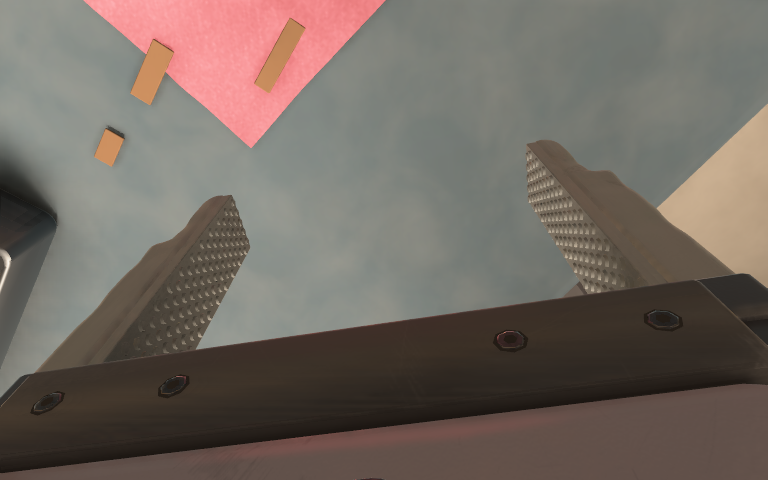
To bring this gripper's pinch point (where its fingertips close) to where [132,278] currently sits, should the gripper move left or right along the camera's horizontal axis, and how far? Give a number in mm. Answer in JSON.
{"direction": "left", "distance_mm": 68}

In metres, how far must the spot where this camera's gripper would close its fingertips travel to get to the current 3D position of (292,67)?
0.134

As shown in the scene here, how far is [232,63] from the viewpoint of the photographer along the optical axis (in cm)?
27.7

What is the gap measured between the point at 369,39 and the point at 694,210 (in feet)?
3.884

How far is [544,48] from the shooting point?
272mm

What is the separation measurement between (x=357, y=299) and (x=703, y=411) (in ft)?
1.019

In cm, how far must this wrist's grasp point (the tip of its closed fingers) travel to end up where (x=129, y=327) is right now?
10.0

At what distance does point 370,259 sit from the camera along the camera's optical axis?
34.0cm

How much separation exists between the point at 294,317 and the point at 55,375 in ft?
0.941

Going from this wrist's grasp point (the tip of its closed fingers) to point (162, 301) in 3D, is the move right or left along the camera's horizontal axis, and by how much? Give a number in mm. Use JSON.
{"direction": "left", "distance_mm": 57}

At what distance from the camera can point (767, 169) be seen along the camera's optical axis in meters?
1.122

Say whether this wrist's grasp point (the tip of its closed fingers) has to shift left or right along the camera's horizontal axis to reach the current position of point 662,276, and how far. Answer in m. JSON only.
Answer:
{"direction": "right", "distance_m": 0.055}

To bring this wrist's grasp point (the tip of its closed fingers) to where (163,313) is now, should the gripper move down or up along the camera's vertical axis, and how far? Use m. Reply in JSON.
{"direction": "down", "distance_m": 0.035}

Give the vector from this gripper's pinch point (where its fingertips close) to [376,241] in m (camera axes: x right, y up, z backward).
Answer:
(-0.004, -0.017, -0.148)

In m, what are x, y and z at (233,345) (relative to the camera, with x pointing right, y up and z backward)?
(-0.025, -0.017, -0.079)

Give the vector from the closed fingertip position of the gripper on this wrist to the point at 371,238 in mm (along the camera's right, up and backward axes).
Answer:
(-7, -15, -147)

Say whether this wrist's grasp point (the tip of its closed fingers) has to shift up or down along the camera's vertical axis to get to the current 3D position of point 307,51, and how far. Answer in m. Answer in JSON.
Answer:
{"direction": "up", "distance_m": 0.091}

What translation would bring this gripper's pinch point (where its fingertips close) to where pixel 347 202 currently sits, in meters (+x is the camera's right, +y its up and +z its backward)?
(-0.023, 0.009, -0.134)

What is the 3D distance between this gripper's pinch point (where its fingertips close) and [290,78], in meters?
0.134

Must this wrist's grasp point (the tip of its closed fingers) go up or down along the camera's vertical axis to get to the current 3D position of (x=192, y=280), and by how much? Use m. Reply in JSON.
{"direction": "down", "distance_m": 0.028}
